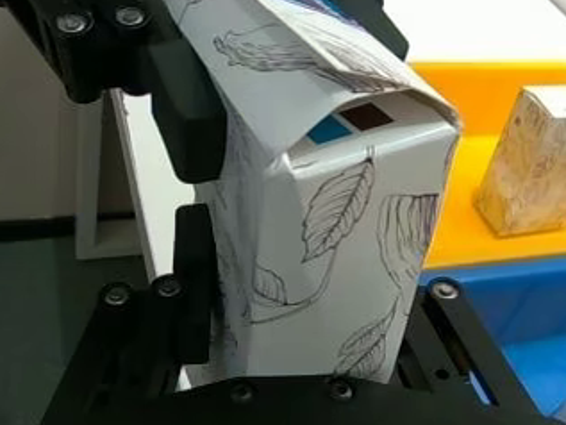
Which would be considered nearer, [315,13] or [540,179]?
[315,13]

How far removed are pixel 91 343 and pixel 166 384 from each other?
0.018 m

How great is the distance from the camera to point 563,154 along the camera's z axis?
441 mm

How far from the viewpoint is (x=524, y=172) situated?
46.2 cm

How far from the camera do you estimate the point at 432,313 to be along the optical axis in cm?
15.5

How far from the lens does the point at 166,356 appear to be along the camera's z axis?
145 mm

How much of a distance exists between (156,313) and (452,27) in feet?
2.121

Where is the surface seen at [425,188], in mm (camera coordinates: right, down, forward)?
(20, -4, 99)

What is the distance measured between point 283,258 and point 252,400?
0.035 m

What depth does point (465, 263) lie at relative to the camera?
396 millimetres

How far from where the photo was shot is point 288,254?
0.099m

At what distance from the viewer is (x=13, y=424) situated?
1.065 meters

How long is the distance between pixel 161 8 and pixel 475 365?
0.093 m

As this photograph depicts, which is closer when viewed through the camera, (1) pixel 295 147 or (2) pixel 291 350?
(1) pixel 295 147

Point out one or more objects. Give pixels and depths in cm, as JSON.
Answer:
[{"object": "pack", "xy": [325, 191], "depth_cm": 9.2}]

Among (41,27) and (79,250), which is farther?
(79,250)

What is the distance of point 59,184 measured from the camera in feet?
4.069

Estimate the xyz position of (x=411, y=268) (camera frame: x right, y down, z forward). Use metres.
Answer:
(0.019, 0.008, 0.109)
